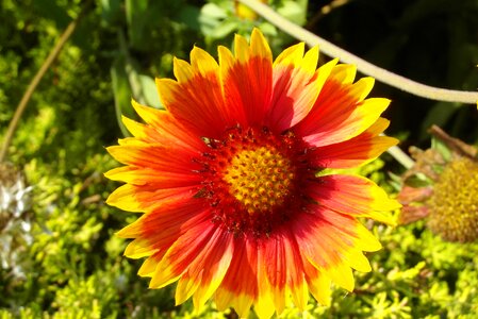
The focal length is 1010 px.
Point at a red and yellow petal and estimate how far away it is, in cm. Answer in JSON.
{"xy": [247, 79], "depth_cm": 24.8}
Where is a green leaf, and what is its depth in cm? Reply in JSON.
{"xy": [121, 93], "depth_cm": 31.9}
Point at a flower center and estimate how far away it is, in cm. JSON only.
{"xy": [254, 179], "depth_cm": 26.1}
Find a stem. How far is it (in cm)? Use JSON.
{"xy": [401, 156], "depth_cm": 27.5}
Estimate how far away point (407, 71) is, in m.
0.379
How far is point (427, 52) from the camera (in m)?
0.378
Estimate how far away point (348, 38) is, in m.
0.382
